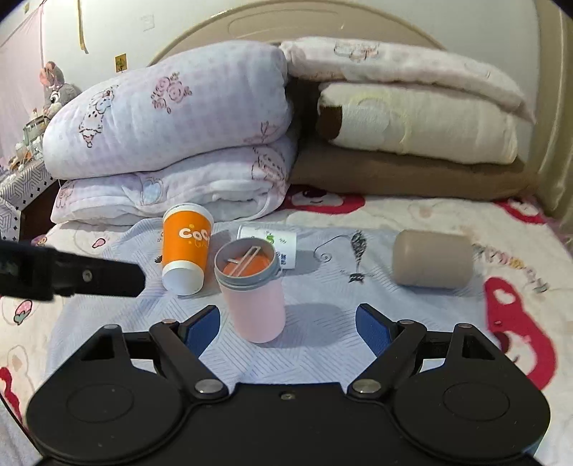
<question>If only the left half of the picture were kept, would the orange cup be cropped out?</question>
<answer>No</answer>
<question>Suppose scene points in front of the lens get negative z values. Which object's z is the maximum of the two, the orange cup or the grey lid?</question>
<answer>The grey lid</answer>
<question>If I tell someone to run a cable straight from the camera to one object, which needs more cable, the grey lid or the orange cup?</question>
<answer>The orange cup</answer>
